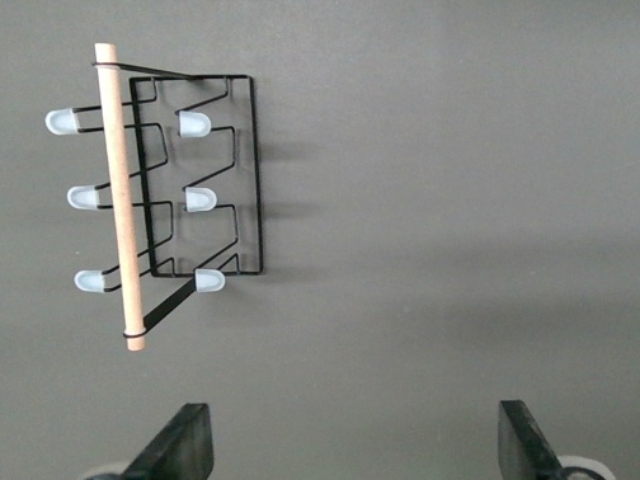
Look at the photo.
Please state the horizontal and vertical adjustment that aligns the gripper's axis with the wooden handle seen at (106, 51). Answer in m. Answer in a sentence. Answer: The in-plane displacement from the gripper axis to the wooden handle seen at (106, 51) amounts to 0.201 meters left and 0.191 meters up.
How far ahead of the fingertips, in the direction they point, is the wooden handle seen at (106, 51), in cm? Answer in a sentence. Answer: The wooden handle seen at (106, 51) lies ahead of the gripper tips, along the gripper axis, by 21.8 centimeters.
